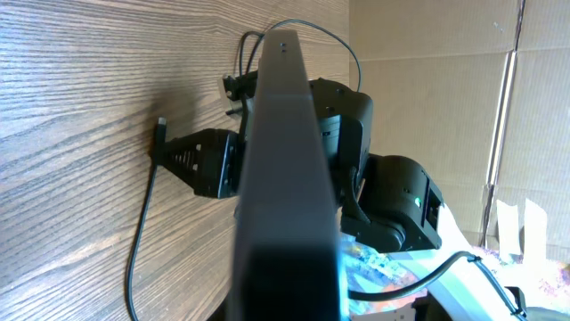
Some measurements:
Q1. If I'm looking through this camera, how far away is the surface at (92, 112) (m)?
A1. The camera is 0.266 m from the surface at (92, 112).

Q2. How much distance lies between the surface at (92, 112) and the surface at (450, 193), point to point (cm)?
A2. Somewhere around 97.9 cm.

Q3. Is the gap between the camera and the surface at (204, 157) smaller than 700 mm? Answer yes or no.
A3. Yes

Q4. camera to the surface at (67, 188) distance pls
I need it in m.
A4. It's 0.253 m away.

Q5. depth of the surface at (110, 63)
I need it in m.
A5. 0.278 m.

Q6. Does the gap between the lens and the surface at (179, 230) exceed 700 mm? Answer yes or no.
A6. No

